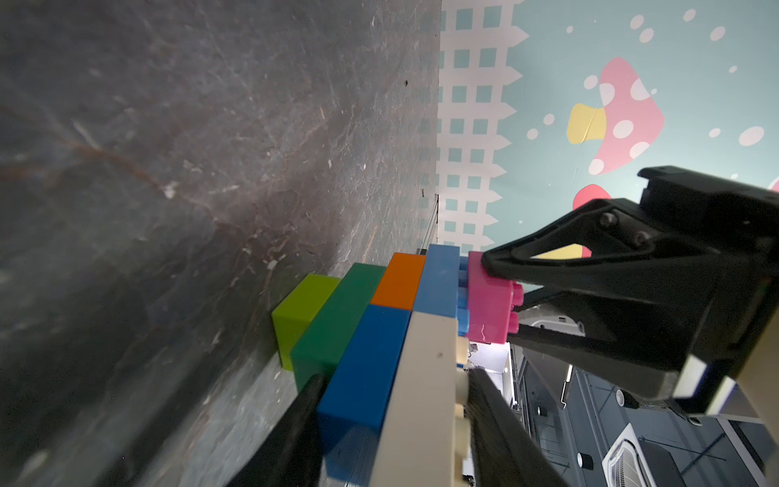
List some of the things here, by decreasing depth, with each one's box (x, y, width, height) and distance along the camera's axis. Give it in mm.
orange toy block: [370, 253, 55, 58]; 129 mm
lime green toy block: [271, 274, 69, 97]; 115 mm
lime green toy block: [291, 263, 94, 128]; 100 mm

